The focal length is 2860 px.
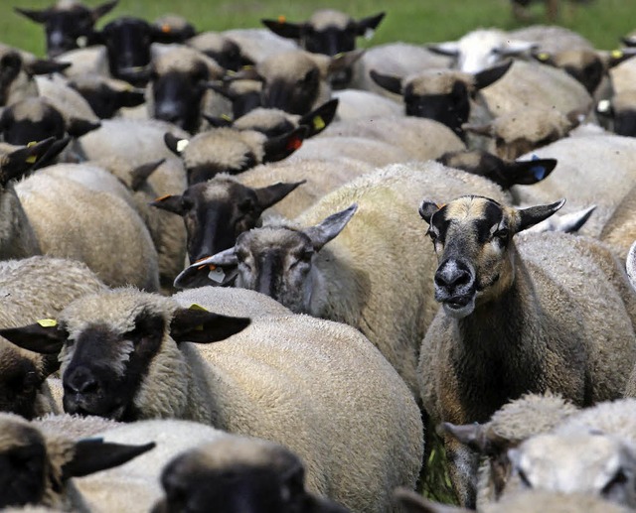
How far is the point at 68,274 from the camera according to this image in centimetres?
1227

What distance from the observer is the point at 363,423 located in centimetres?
1094

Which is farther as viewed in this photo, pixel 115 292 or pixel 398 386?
pixel 398 386

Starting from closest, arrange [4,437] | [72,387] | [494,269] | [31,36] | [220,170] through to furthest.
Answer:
[4,437] → [72,387] → [494,269] → [220,170] → [31,36]

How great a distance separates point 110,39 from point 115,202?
45.8 ft

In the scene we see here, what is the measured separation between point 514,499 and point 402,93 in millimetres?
18367

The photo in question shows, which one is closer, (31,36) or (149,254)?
(149,254)

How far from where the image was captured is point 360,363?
11508 mm

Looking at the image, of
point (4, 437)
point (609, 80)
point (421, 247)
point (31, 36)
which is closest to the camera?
point (4, 437)

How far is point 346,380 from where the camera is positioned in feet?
36.4

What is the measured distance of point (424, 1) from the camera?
2345 inches

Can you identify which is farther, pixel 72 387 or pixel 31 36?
pixel 31 36

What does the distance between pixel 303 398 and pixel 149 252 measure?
22.9ft

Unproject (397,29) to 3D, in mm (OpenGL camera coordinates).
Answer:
(1319, 3799, -47781)

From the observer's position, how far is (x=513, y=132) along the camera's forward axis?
21750 millimetres

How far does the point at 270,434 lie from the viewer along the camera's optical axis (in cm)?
998

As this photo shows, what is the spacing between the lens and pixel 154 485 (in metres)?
8.05

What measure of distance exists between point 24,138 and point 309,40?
11.4 metres

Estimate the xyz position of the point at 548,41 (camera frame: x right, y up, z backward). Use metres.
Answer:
(2.82, 2.65, -35.12)

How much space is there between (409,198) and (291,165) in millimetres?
2816

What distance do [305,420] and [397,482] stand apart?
3.38 ft

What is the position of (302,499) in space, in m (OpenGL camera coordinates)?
(-0.04, -0.57, -6.72)

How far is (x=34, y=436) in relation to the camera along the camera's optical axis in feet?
24.7
